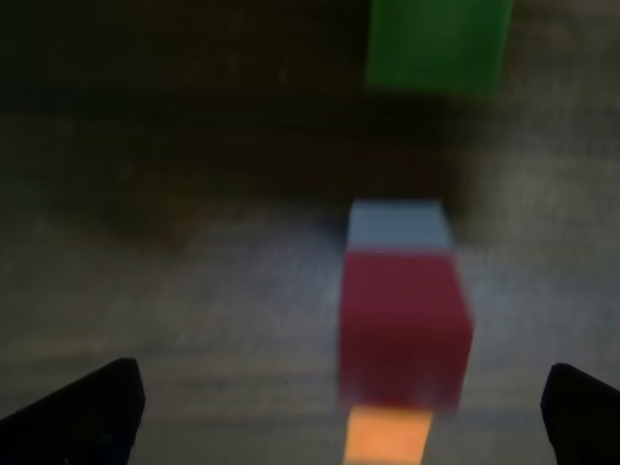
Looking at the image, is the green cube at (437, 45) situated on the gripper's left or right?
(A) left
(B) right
B

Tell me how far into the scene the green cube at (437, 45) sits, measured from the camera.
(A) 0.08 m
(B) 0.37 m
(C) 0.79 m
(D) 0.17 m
A

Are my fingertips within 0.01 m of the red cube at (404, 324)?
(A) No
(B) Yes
A

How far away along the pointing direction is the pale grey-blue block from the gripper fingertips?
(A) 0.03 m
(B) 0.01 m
A

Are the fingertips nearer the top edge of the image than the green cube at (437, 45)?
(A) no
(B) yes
A

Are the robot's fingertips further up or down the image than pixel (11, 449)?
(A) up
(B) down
A

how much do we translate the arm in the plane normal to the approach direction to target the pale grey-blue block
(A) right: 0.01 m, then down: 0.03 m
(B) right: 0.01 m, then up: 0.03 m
B

